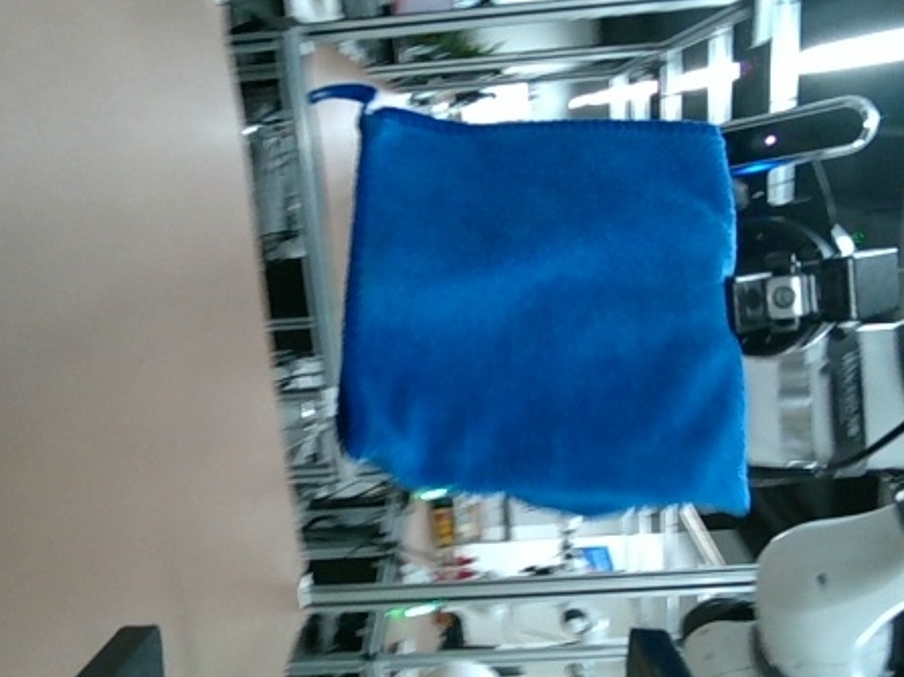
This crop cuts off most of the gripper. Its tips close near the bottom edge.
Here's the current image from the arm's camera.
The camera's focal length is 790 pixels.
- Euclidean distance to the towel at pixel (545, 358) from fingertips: 5.9 in.
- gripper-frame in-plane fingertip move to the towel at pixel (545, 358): 1.8 in right, then 2.3 in up.
